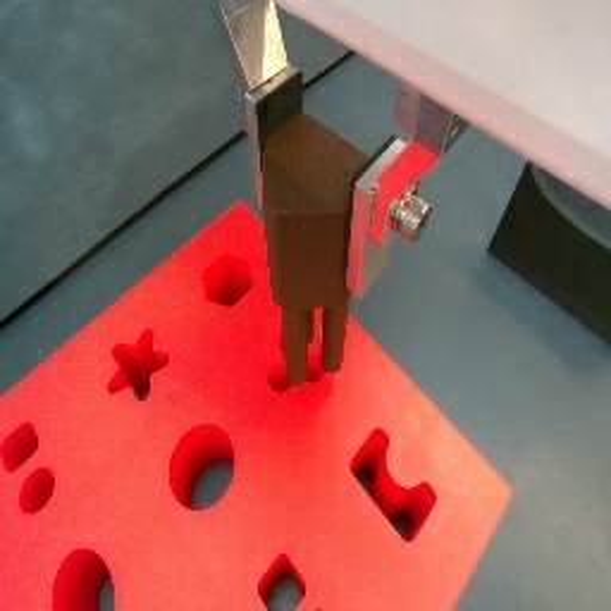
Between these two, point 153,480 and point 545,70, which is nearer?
point 545,70

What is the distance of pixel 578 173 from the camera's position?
60 millimetres

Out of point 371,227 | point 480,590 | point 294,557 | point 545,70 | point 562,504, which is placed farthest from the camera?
point 562,504

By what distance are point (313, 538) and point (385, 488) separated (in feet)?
0.17

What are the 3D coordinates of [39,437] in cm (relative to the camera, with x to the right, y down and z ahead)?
(-14.6, 5.6, 20.7)

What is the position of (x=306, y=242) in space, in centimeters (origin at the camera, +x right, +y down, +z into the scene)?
(0.3, -1.6, 12.6)

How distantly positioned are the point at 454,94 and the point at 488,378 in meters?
0.24

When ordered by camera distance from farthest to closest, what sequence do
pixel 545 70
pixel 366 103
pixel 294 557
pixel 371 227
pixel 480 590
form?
pixel 366 103 → pixel 480 590 → pixel 294 557 → pixel 371 227 → pixel 545 70

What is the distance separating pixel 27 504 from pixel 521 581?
28.1 cm

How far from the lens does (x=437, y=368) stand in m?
0.28

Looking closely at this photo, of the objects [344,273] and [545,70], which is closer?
[545,70]

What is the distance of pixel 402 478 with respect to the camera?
197mm

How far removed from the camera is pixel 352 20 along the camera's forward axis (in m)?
0.08

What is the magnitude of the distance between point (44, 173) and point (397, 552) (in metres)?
0.34

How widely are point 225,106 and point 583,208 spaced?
350 mm

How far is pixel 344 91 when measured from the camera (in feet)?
1.44

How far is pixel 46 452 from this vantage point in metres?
0.20

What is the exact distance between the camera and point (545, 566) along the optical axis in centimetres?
22.1

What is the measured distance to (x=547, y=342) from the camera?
28.9 cm

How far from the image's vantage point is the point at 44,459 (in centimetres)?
20.2

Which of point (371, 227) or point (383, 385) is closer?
point (371, 227)

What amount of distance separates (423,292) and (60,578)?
0.915 ft

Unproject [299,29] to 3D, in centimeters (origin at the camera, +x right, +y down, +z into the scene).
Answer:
(0.1, -23.6, 42.3)
